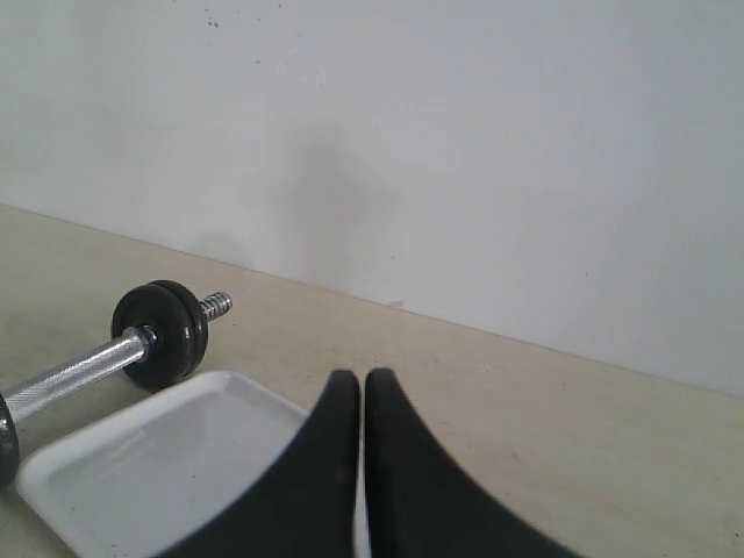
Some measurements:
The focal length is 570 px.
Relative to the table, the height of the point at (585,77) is 306 millimeters.
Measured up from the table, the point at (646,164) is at 230 millimeters.
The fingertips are 235 millimeters off the table.
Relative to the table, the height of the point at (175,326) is 64 millimeters.
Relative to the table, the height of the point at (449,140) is 223 millimeters.
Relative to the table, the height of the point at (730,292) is 116 millimeters.
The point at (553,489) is 0 millimeters above the table.
